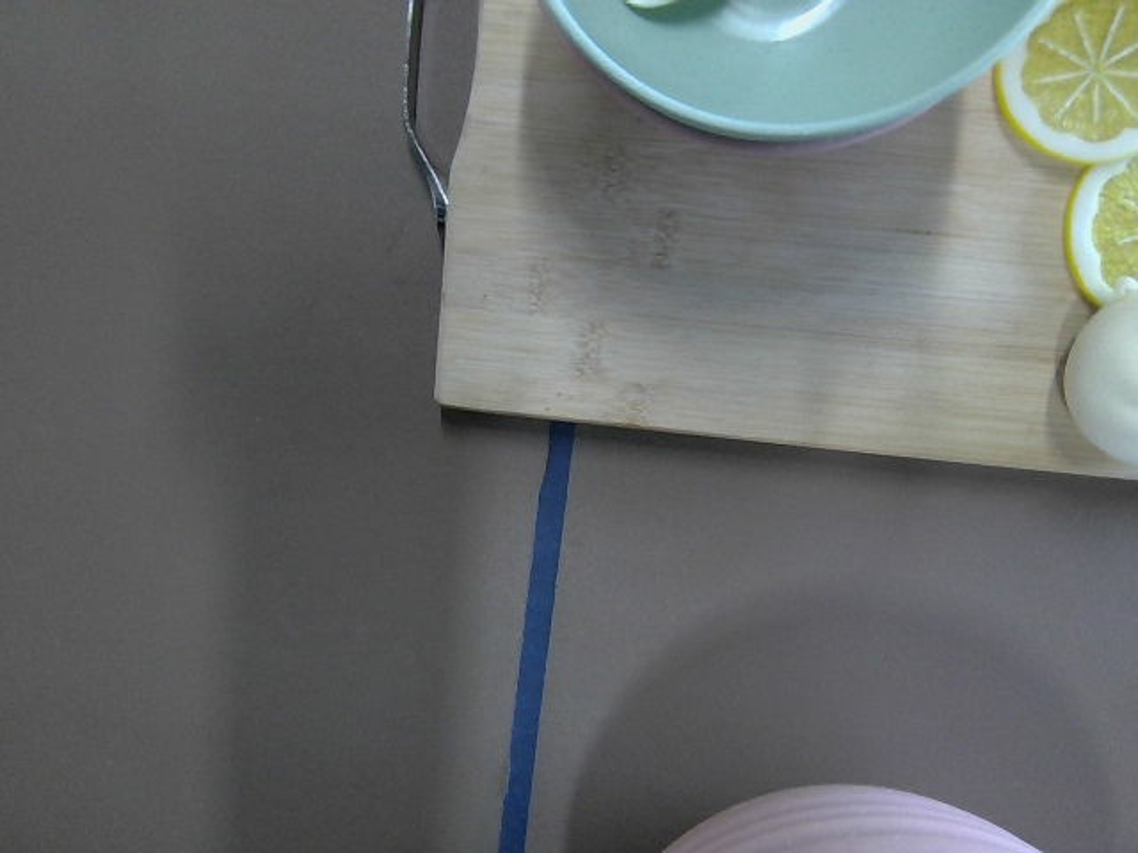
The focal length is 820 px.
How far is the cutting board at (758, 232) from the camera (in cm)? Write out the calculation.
Real span ≈ 19.9 cm
Endpoints: (452, 200), (1064, 265)
Span in the image = √((1064 − 452)² + (265 − 200)²) = 615 px
Distance from the camera = focal length × real span ÷ span in the image = 820 × 19.9 ÷ 615 = 26.5 cm
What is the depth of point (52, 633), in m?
0.310
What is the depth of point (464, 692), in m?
0.306
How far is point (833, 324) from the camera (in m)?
0.270
